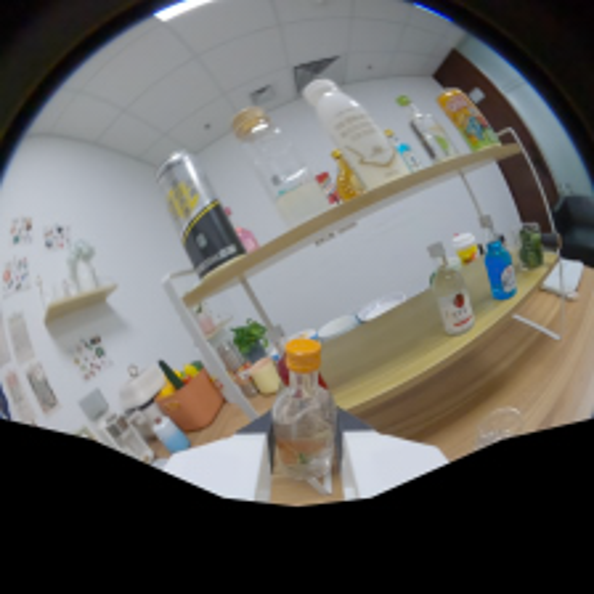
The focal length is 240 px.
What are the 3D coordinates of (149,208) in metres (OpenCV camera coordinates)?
(-1.138, -0.700, 1.423)

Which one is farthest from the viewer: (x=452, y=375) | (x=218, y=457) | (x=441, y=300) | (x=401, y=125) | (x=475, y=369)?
(x=401, y=125)

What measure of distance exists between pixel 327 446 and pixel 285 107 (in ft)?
8.544

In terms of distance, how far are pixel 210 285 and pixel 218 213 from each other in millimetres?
70

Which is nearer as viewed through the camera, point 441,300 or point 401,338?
point 441,300

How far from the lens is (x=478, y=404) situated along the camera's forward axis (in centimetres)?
24.0

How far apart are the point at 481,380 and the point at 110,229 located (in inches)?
63.74

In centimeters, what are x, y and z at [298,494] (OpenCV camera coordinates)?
(0.2, 30.7, 26.3)

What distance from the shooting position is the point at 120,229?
1039mm

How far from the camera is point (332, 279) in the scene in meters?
2.047

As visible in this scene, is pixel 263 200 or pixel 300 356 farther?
pixel 263 200

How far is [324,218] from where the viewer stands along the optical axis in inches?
6.79

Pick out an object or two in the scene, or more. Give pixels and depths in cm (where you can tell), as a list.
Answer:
- long wooden shelf (396, 186): 16.2 cm
- small clear bottle (306, 422)
- blue bottle (499, 269)
- large white bottle (348, 125): 16.8 cm
- clear glass (499, 425)
- wooden counter (531, 348)

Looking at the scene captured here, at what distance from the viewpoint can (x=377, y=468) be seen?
0.060 m

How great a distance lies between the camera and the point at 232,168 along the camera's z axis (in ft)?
6.291

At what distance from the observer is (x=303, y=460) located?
100 mm

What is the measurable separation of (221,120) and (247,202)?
912 millimetres

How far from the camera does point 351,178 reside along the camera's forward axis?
284 millimetres
